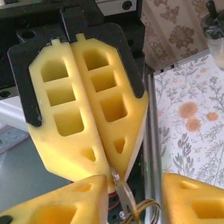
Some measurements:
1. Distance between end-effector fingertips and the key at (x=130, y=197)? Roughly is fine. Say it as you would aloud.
One centimetre
